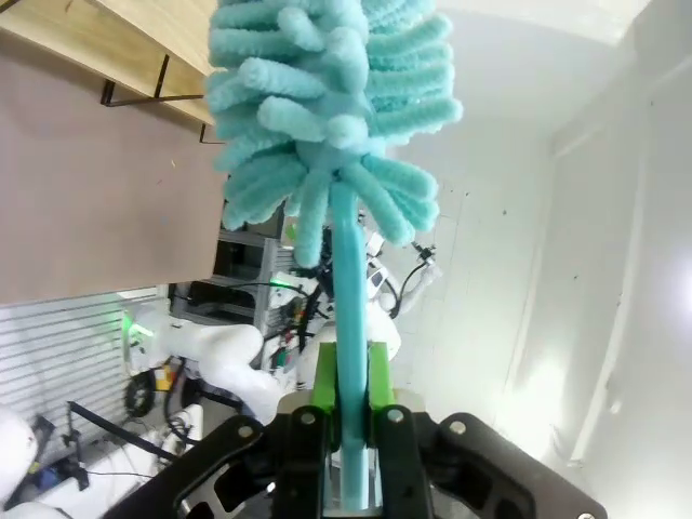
How much distance separates the camera from the point at column 530, row 404 in meters? Roughly is fine. -> roughly 2.7 metres
How much distance separates the camera from the point at column 159, row 433 in meters? Roughly is fine. -> roughly 1.1 metres
How much distance separates the camera from the point at column 551, row 128 in meters? Roughly is fine. -> roughly 3.0 metres
